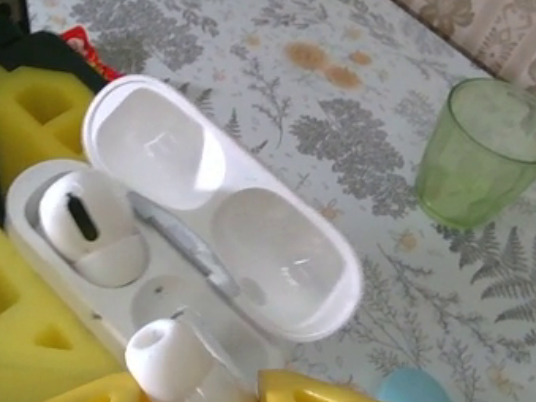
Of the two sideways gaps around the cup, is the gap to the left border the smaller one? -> no
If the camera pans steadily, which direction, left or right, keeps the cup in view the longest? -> right
